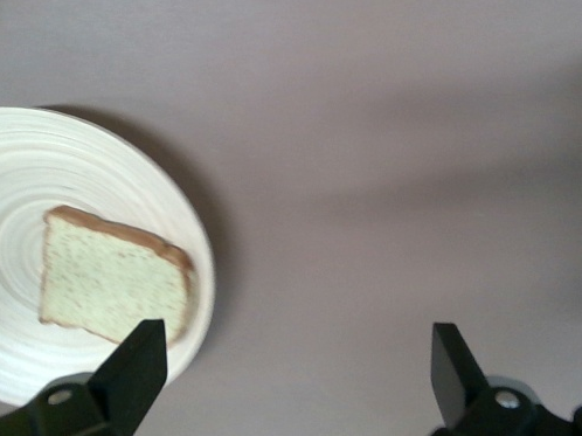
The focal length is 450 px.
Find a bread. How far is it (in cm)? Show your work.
Pixel: (115, 276)
Edge pixels: (43, 261), (192, 301)
Size in the image = √((192 − 43)² + (301 − 261)²) = 154 px
Real size ≈ 14.4 cm
Distance = focal length × real size ÷ size in the image = 450 × 14.4 ÷ 154 = 42.1 cm
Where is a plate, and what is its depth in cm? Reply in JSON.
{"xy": [27, 160], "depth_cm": 39.0}
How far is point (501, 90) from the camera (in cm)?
39.5
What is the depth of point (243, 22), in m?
0.380
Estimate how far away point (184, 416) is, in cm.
48.6
